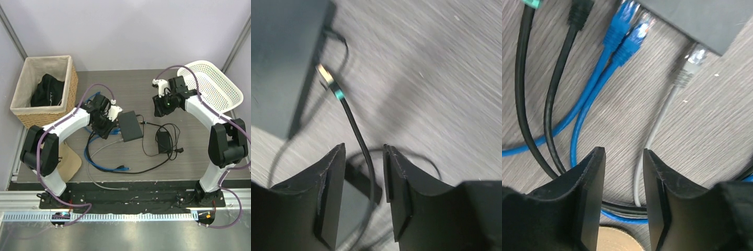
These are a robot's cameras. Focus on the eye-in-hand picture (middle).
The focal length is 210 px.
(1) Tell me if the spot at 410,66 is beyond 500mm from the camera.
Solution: no
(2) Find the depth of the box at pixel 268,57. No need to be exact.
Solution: around 213mm
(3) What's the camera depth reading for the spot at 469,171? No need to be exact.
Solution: around 240mm
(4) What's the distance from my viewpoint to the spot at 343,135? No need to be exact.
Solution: around 249mm
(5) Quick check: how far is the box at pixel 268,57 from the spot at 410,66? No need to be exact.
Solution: around 152mm
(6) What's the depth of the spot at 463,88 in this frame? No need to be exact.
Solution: around 221mm
